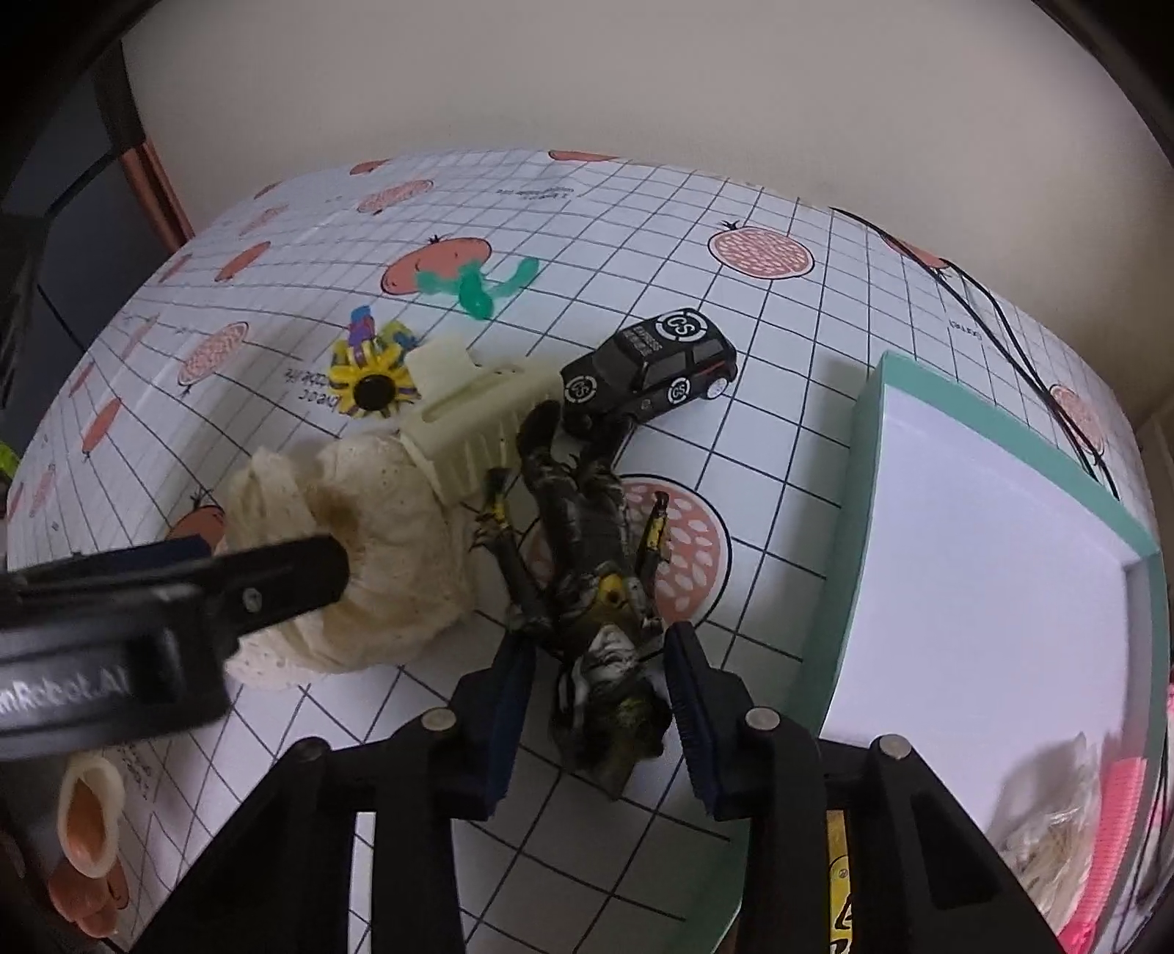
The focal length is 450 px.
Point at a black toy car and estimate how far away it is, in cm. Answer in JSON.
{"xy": [650, 368], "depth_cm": 14.5}
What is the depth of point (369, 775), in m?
0.06
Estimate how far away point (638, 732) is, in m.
0.10
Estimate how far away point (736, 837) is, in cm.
10.0
